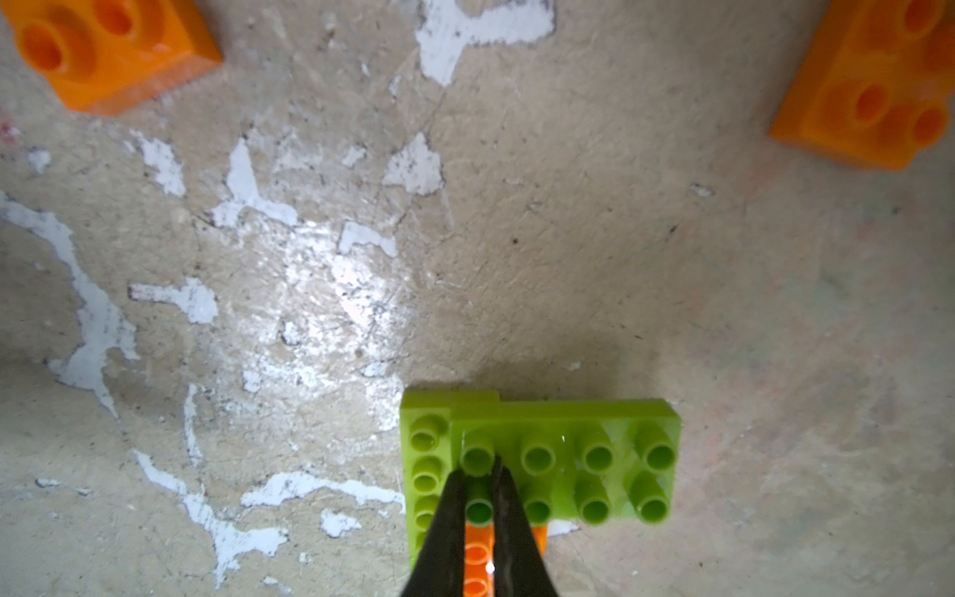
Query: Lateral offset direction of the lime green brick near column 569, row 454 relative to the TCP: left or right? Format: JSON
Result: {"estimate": "right"}
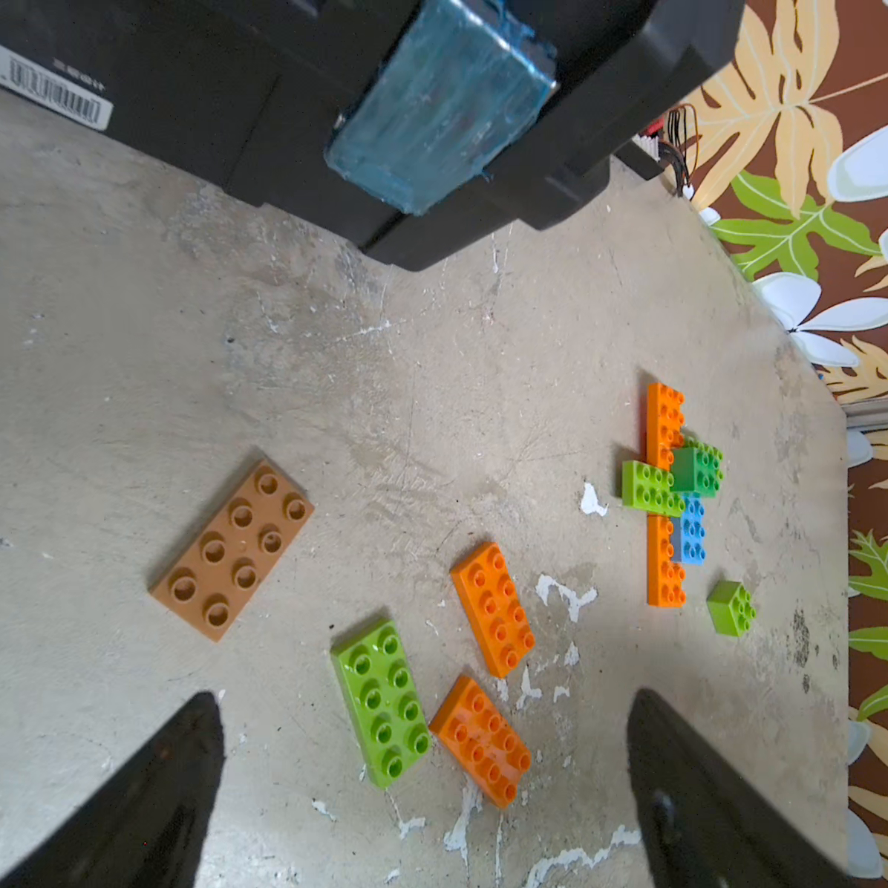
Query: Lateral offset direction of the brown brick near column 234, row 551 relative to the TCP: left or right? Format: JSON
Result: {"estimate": "left"}
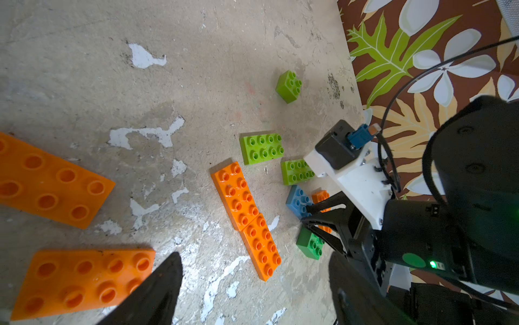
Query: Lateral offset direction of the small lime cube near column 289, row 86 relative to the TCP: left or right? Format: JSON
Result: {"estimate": "right"}
